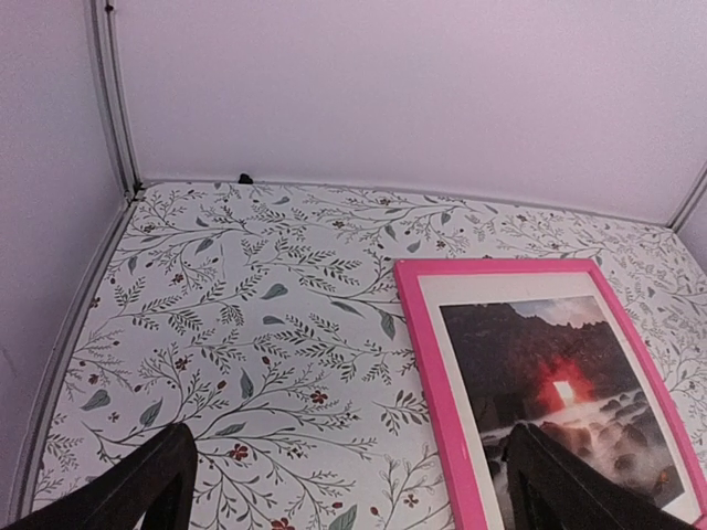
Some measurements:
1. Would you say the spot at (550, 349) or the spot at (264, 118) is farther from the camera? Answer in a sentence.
That would be the spot at (264, 118).
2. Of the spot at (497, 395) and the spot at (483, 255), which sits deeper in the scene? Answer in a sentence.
The spot at (483, 255) sits farther back.
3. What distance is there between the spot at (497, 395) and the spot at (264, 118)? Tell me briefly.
Roughly 46.6 cm in a straight line.
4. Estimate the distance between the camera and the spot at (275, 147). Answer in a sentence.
I'd say 54.3 cm.
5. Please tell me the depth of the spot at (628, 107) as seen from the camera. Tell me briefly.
Roughly 50.2 cm from the viewpoint.
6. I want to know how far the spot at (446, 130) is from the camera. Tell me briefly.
53.9 cm.
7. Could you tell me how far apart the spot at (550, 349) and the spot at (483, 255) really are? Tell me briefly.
Around 16.6 cm, point to point.
